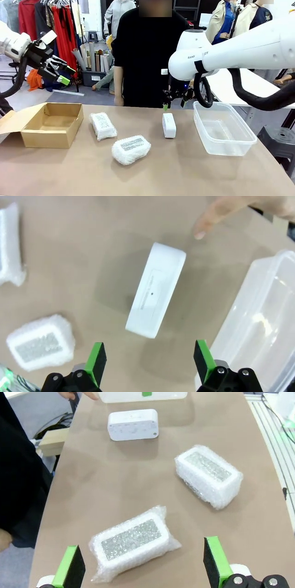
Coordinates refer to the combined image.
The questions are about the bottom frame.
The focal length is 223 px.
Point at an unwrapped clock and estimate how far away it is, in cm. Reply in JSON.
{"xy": [133, 425], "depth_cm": 57.2}
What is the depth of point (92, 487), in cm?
54.7
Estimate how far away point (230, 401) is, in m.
0.67
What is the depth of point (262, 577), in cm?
37.7
